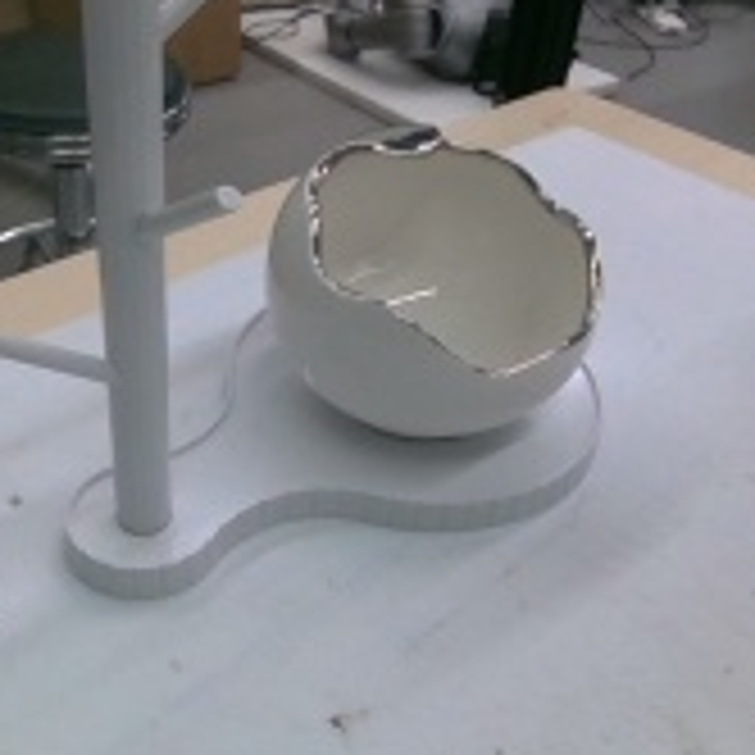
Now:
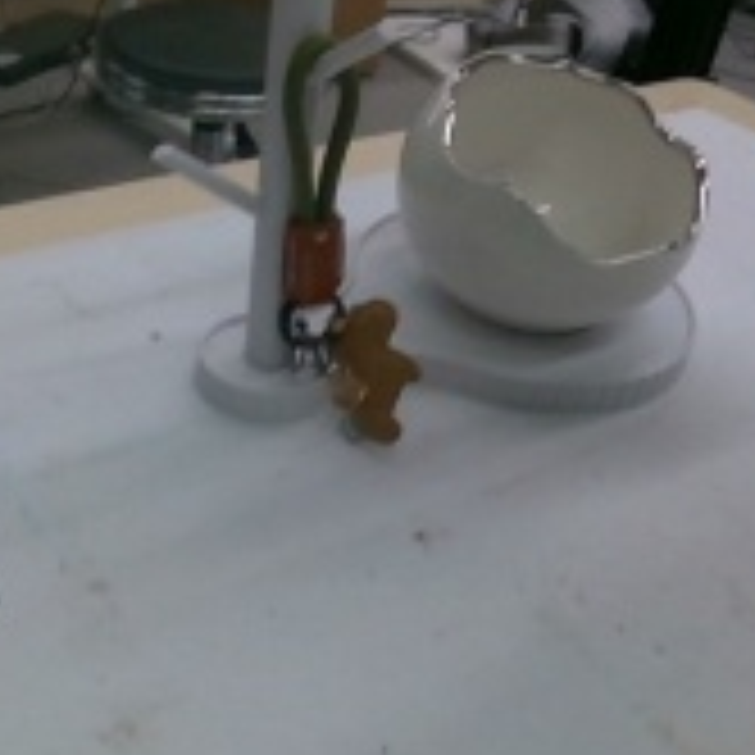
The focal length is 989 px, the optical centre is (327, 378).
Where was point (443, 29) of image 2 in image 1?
[302, 22]
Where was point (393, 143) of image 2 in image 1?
[259, 208]
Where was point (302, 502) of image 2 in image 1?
[199, 699]
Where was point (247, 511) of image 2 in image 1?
[138, 723]
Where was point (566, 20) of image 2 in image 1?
[425, 6]
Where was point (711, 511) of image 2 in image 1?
[644, 629]
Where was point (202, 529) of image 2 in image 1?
out of view
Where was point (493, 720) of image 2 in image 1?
out of view
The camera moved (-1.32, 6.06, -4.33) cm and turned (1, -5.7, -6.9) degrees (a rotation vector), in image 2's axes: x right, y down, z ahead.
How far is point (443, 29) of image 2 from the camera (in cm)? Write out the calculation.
Match in image 1: (302, 22)
Lens distortion: small
With the camera's turn undone = (302, 22) rotated by (-1, 5.7, 6.9) degrees = (442, 45)
Parallax in y = 45 - 29 = 16 px
Pixels from centre = 45 - 378 = -333 px
Depth = (focal length * move down - pixels from centre * move ahead) / parallax = (989 * 6.06 - (-333) * (-4.33)) / 16 = (5993.34 - 1441.89) / 16 = 4551.45 / 16 = 284.5 cm
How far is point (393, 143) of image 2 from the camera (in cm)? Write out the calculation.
Match in image 1: (259, 208)
Lens distortion: small
With the camera's turn undone = (259, 208) rotated by (-1, 5.7, 6.9) degrees = (377, 225)
Parallax in y = 225 - 143 = 82 px
Pixels from centre = 225 - 378 = -153 px
Depth = (focal length * move down - pixels from centre * move ahead) / parallax = (989 * 6.06 - (-153) * (-4.33)) / 82 = (5993.34 - 662.49) / 82 = 5330.85 / 82 = 65.0 cm
